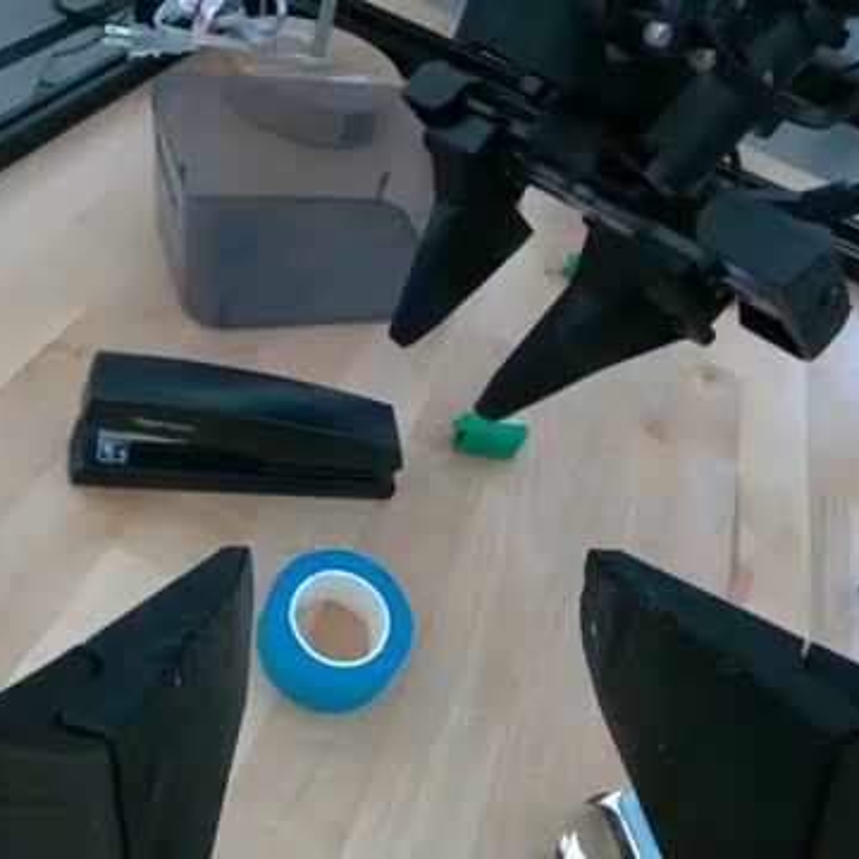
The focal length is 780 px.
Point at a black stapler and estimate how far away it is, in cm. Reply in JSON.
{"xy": [239, 447], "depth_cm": 34.9}
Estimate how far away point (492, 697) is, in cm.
33.6
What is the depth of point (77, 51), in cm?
237.9
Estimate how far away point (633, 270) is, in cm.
23.7
